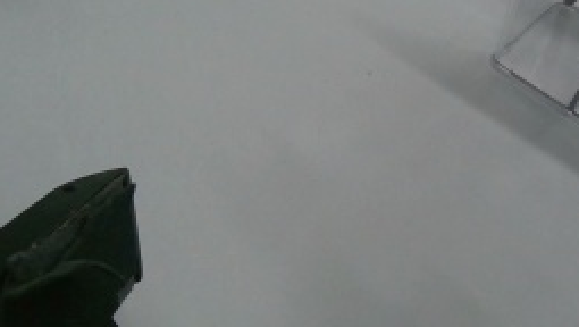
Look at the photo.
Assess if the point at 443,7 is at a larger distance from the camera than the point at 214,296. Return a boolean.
true
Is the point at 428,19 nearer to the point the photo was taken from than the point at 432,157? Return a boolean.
false
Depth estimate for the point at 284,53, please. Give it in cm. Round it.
24
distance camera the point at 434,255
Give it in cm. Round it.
18
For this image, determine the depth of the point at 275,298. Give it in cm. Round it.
18
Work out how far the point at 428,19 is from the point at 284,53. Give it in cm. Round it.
7
